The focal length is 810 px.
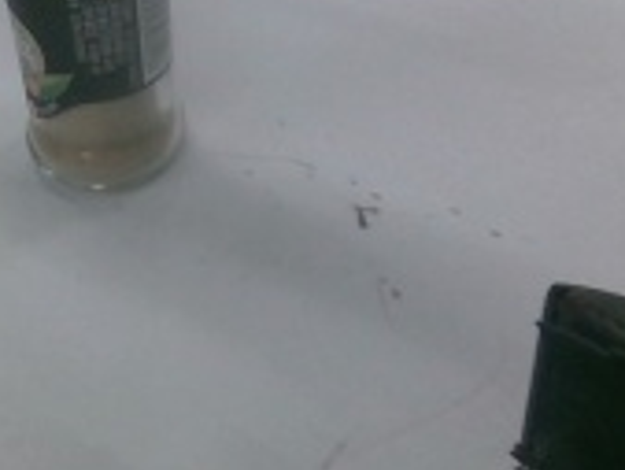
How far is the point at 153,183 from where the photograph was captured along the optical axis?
0.20 meters

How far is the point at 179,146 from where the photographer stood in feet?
0.69

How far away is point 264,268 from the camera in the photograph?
18.6 centimetres

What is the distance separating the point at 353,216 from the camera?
7.85 inches

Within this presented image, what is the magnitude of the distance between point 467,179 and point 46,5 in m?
0.11

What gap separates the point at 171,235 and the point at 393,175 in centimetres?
5.8

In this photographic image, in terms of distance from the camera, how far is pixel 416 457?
155 millimetres

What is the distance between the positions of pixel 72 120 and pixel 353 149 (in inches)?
2.91

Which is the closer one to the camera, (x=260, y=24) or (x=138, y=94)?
(x=138, y=94)

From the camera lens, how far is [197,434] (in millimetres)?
153

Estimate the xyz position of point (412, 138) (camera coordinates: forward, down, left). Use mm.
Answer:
(222, -25, -24)

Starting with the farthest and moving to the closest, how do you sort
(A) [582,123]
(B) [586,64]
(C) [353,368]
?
(B) [586,64] > (A) [582,123] > (C) [353,368]

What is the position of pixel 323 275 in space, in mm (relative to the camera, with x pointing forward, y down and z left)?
(185, 9, -2)

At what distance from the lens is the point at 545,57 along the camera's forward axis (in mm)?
252

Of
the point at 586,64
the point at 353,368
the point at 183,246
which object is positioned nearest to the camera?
the point at 353,368

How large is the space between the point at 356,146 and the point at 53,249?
0.08m

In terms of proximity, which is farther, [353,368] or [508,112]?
[508,112]

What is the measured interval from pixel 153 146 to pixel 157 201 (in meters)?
0.01

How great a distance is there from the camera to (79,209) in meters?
0.20

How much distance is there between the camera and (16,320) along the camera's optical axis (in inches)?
6.63

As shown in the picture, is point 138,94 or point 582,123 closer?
point 138,94

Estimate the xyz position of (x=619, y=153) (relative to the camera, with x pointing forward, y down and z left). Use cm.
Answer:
(22.2, -2.0, -7.3)

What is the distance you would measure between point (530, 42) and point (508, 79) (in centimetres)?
2.1
